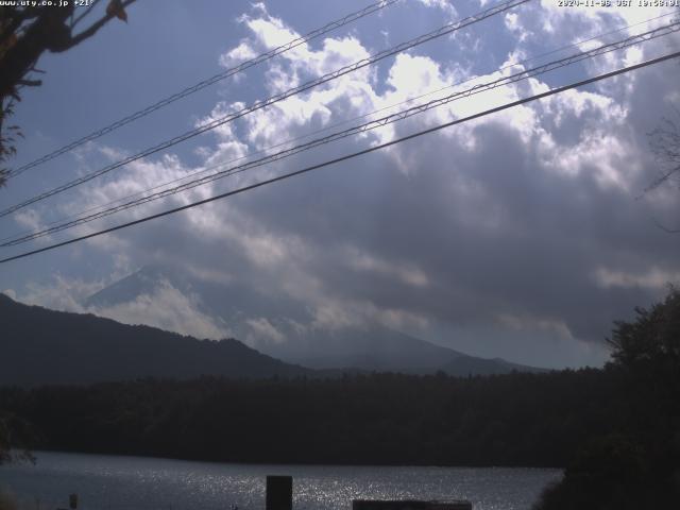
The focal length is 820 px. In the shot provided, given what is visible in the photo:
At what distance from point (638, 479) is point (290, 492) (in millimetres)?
14197

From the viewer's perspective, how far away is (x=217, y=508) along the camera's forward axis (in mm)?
48875

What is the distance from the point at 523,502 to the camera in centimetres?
5128

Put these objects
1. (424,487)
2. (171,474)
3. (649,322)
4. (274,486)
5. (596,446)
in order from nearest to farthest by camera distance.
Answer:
(274,486), (596,446), (649,322), (424,487), (171,474)

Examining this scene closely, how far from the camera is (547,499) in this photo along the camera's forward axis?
25109 mm

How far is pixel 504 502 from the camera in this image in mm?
53062

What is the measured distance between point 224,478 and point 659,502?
186 feet

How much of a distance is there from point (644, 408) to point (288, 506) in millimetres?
21314

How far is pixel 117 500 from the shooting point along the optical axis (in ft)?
172

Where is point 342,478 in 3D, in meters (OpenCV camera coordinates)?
(0.24, 20.24, 74.25)

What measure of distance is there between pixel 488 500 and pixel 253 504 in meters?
15.4

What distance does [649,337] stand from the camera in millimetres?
29047

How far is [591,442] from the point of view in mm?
25719

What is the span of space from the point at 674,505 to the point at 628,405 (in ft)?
36.3

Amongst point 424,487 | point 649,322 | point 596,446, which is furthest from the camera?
point 424,487

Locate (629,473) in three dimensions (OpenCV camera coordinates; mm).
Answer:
(8016, 6045, 22719)

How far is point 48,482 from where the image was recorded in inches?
2571

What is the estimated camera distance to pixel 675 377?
2752 centimetres

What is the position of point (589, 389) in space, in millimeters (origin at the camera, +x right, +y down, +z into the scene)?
(21501, 11599, 70812)

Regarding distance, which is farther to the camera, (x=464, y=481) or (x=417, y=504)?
(x=464, y=481)

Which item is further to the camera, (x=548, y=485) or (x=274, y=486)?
(x=548, y=485)

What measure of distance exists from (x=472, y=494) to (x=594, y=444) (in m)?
35.7

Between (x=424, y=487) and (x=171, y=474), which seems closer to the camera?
(x=424, y=487)
